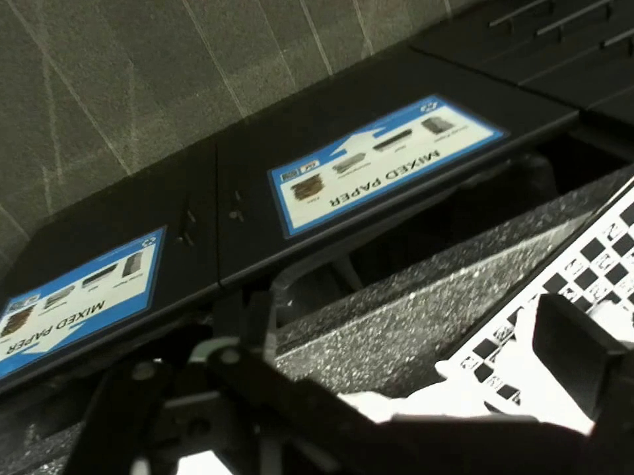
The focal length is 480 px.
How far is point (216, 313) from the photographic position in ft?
1.845

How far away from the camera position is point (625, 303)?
42.9cm

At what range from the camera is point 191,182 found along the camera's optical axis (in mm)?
909

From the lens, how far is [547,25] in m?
0.789

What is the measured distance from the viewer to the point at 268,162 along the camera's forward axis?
81.9cm

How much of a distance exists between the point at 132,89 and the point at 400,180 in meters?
0.771

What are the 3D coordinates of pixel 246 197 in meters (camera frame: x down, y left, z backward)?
(-0.061, 0.108, -0.738)

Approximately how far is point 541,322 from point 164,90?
109.5cm

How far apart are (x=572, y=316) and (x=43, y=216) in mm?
1298

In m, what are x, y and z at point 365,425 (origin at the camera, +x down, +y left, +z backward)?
(0.033, -0.009, -0.085)

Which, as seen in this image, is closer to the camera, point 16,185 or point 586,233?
point 586,233

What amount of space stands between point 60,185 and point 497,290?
1.094m

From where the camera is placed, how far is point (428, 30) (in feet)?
3.581

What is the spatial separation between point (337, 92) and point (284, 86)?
196mm

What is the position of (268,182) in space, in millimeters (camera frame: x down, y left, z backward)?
(-85, 75, -748)

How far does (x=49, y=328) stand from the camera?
66.7 centimetres

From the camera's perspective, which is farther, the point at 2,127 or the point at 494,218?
the point at 2,127

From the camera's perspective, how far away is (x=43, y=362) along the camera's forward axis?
59.8 cm

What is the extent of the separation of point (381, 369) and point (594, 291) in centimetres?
19.4

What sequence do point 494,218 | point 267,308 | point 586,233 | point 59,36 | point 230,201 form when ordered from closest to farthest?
1. point 267,308
2. point 586,233
3. point 494,218
4. point 230,201
5. point 59,36

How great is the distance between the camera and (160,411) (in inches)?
3.82

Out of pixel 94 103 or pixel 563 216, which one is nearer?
pixel 563 216

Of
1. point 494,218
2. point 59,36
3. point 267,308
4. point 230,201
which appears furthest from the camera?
point 59,36
